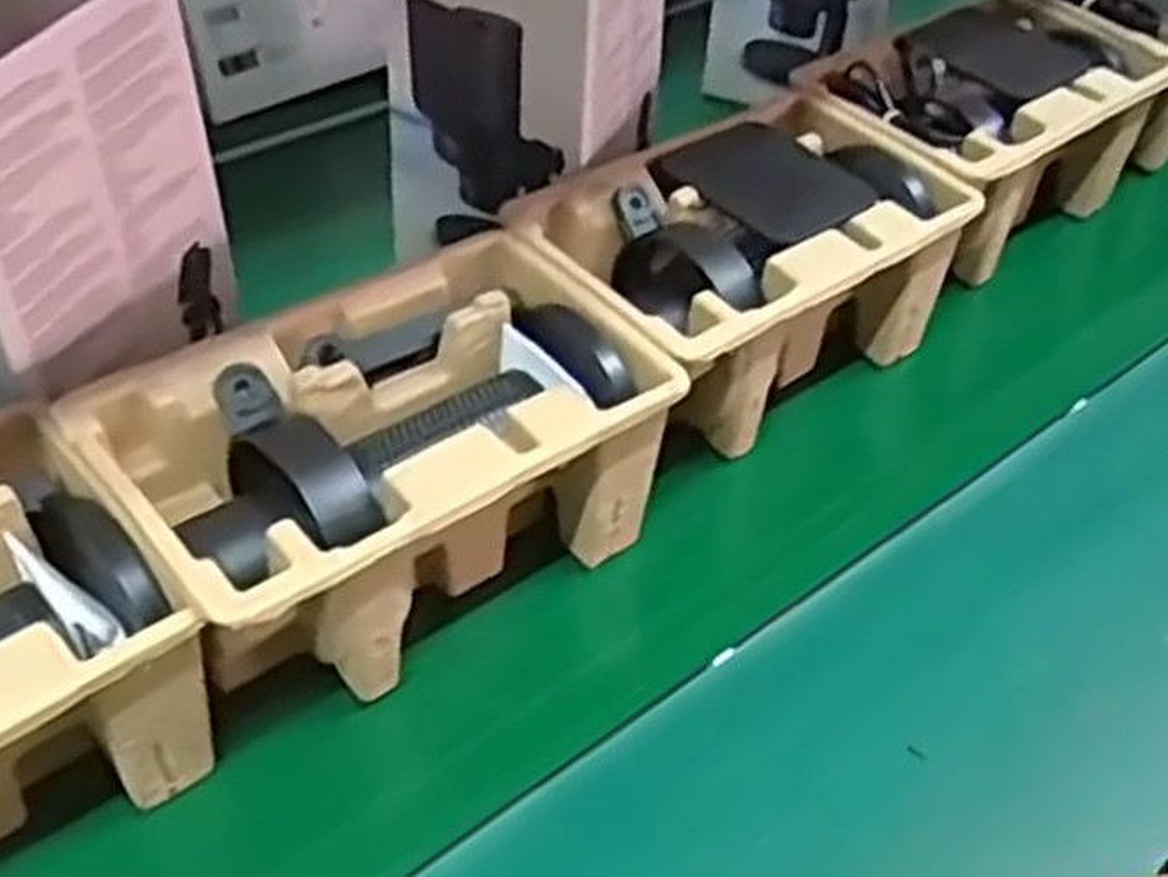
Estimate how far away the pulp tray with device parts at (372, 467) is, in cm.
57.8
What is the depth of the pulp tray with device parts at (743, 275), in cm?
70.8
